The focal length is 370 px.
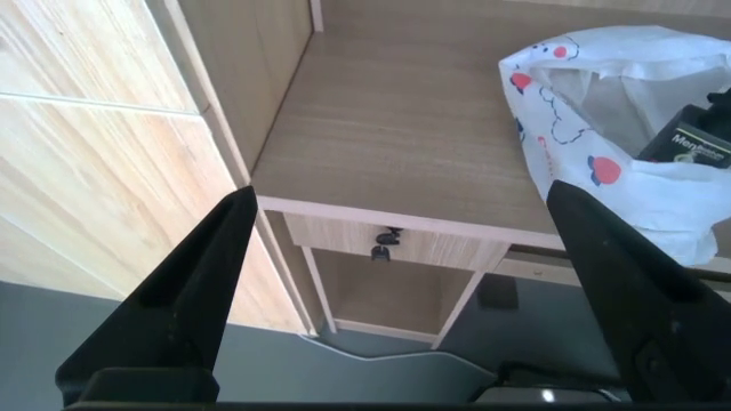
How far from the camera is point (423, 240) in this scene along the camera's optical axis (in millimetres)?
491

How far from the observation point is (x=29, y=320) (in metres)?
1.12

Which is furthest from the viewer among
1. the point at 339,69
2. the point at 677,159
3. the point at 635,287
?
the point at 339,69

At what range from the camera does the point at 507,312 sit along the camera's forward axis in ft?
3.56

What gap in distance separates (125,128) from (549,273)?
542mm

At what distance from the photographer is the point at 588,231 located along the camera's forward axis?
106mm

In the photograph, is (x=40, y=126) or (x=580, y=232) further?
(x=40, y=126)

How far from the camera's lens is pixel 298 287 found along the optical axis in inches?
29.55

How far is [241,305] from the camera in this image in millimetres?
873

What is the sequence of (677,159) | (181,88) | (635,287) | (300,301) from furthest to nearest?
(300,301), (677,159), (181,88), (635,287)

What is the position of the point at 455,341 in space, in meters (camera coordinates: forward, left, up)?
(1.041, -0.244, -0.355)

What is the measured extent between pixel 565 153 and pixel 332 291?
0.62 metres

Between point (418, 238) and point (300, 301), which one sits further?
point (300, 301)

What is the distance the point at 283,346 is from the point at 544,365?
27.89 inches

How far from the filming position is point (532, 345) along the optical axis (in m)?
1.04

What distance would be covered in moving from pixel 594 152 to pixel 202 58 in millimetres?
360

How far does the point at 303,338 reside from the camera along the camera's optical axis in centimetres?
104.7

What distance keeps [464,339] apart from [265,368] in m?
0.55

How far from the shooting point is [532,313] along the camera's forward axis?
108.4cm

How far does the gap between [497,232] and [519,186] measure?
6.9cm

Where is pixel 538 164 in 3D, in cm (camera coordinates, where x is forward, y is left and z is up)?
(41.7, -19.1, 5.4)

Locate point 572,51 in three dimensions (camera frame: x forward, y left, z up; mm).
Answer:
(439, -242, 191)

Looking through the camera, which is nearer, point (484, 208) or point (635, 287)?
point (635, 287)
